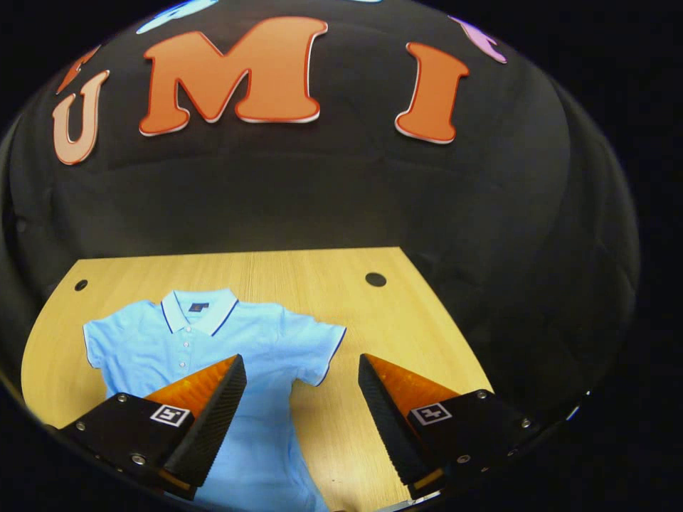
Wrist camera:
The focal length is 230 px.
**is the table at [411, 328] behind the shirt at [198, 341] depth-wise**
Yes.

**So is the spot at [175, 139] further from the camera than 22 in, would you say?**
No.

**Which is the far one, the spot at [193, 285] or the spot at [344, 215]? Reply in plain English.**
Probably the spot at [344, 215].

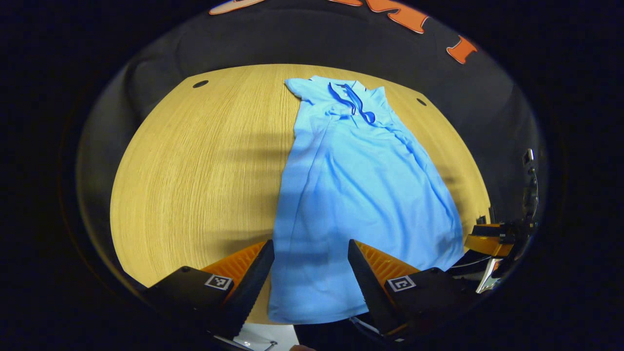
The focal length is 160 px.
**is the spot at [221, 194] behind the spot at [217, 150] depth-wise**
No.

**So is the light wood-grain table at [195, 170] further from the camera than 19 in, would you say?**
No.

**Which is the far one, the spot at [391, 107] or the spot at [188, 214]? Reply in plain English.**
Probably the spot at [391, 107].

